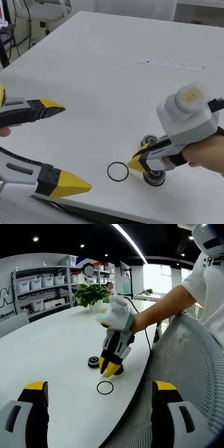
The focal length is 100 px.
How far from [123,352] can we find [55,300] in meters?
2.704

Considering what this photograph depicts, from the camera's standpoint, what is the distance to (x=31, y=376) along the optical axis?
0.787 ft

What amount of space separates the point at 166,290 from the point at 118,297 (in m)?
5.642

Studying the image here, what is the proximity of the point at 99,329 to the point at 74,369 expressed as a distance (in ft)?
1.048

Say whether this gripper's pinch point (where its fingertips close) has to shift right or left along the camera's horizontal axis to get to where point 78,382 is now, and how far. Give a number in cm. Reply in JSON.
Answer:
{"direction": "left", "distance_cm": 8.9}

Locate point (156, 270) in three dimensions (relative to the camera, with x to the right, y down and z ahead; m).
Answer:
(2.524, -3.611, 4.143)

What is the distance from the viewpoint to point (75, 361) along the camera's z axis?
32.8 centimetres

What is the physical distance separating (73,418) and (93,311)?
3.096 ft

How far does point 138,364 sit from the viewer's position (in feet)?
1.032

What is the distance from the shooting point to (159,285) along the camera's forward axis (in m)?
4.418

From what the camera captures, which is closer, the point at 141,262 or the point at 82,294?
the point at 82,294

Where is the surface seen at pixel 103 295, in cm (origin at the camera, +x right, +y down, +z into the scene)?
(-8.3, -38.8, 89.3)

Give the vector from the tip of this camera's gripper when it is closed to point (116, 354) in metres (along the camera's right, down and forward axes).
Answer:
(0.018, -0.016, 0.127)

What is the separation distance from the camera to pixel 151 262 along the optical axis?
4.013 m

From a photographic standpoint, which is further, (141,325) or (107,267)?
(107,267)

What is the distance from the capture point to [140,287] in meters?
4.974

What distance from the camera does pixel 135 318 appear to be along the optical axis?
26.7cm

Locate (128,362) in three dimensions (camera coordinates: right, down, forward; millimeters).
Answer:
(57, 90, 323)

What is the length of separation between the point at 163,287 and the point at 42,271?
5.394m

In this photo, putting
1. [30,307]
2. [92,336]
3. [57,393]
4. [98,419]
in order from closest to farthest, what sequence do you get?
[98,419], [57,393], [92,336], [30,307]

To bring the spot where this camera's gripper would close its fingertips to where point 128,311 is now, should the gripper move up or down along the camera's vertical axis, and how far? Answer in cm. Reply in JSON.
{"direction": "up", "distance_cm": 11.7}

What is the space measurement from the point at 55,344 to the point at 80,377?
26.1 centimetres

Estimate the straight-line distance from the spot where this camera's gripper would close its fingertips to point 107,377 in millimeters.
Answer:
165

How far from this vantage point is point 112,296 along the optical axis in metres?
0.200

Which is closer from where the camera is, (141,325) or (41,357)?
(141,325)

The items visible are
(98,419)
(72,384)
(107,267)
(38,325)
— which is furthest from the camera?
(107,267)

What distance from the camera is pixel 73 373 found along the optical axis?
0.281m
